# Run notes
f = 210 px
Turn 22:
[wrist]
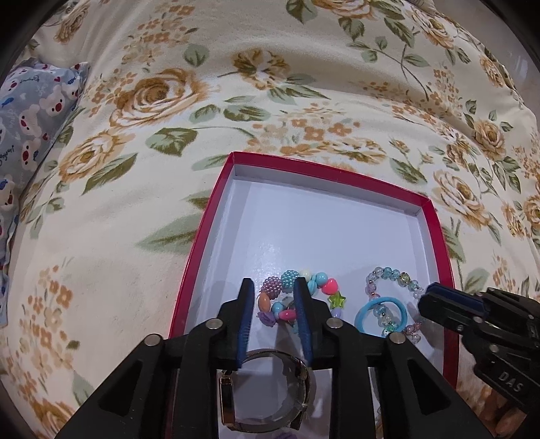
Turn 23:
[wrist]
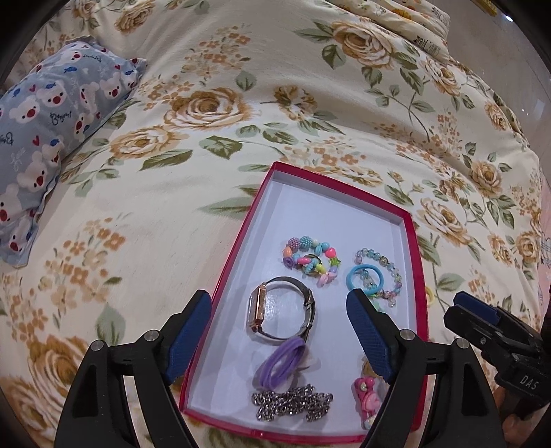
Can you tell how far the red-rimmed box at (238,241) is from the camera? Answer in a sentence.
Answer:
I'd estimate 18.7 cm.
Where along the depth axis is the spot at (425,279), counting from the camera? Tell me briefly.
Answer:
Around 24.4 cm.
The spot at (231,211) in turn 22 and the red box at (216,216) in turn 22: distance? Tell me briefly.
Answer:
Just about 2.0 cm.
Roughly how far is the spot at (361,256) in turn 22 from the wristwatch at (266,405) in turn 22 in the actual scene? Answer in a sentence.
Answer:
It comes to 13.7 cm.
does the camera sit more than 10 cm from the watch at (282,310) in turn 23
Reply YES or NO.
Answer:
YES
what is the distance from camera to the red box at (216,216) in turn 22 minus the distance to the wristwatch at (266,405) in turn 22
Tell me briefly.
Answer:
Roughly 5.3 cm farther from the camera.
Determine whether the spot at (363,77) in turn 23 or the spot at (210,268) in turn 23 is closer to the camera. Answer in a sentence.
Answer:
It's the spot at (210,268) in turn 23.
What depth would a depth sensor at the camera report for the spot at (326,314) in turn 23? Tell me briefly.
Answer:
Estimated at 19.1 cm.
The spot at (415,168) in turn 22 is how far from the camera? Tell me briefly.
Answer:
Somewhere near 24.5 cm.
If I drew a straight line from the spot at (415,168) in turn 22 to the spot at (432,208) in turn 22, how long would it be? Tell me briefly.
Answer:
Best guess: 10.7 cm.
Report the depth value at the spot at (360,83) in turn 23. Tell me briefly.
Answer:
37.4 cm from the camera.
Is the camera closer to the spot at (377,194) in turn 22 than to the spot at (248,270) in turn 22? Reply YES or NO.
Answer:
NO
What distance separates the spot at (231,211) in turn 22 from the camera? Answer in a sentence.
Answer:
It's roughly 17.1 cm from the lens.
